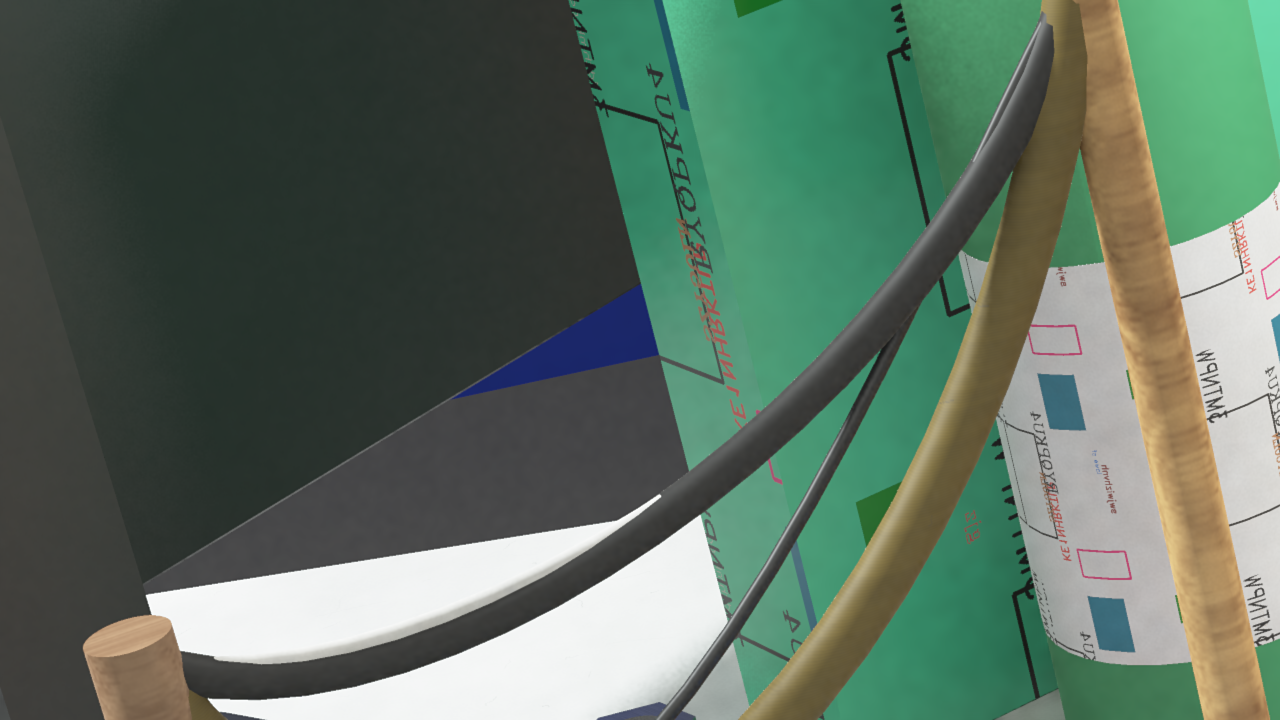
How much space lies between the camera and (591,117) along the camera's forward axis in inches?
54.81

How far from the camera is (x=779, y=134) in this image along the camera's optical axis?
3.924ft

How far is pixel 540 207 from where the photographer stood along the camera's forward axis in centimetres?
137.8

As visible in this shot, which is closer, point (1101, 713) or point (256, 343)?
point (1101, 713)

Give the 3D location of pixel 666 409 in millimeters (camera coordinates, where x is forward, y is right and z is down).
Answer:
(3522, 21, 39)

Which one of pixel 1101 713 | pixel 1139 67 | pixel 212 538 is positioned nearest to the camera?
pixel 1139 67

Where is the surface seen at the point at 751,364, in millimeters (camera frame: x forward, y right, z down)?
(1207, 30, 1)

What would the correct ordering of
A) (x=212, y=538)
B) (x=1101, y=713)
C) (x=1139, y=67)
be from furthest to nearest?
(x=212, y=538), (x=1101, y=713), (x=1139, y=67)

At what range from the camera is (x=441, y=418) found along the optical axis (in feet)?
11.900

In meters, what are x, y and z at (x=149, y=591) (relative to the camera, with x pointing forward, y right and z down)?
(3.424, -0.377, 0.178)

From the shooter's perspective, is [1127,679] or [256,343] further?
[256,343]

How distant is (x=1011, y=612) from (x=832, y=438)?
0.273ft

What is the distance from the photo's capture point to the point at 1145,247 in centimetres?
90.6

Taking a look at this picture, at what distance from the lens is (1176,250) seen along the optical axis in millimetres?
1141

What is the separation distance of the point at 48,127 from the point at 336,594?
287 millimetres

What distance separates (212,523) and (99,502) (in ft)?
0.231

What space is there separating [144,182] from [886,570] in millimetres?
411

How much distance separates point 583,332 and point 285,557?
358mm

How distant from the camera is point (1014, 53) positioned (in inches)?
44.32

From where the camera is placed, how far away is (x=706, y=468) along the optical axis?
0.896 m

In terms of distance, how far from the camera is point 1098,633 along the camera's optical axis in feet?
3.901

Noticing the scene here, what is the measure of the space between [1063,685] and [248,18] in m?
0.304
